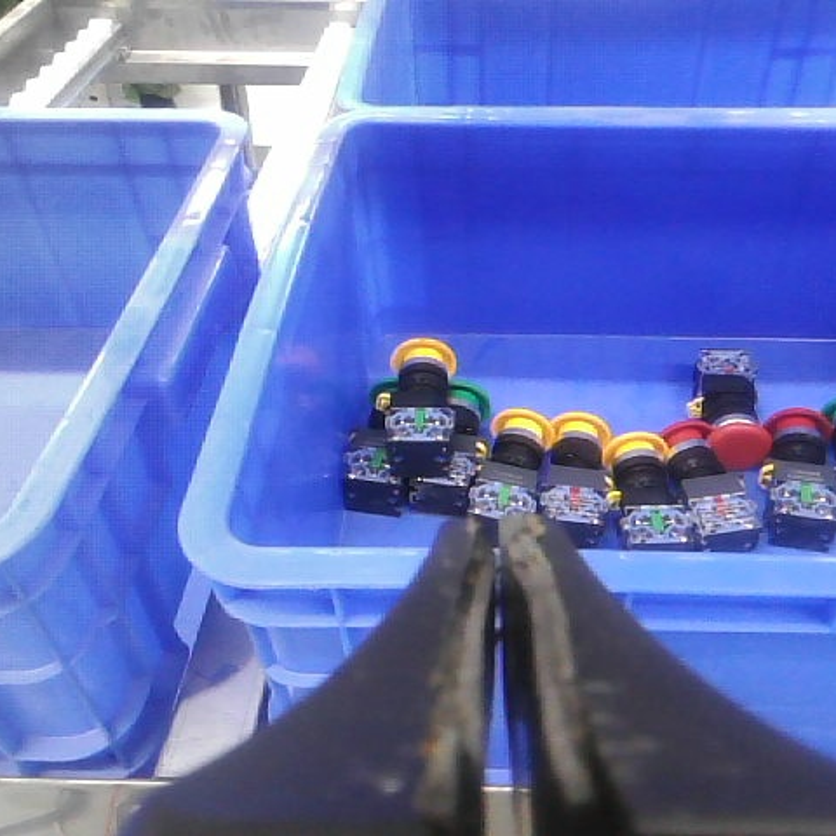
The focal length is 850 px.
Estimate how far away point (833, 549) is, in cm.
46.8
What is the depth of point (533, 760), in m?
0.078
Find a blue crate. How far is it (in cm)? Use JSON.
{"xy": [98, 270], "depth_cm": 56.5}
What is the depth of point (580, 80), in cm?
80.3
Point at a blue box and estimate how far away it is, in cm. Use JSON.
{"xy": [422, 53], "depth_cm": 79.0}
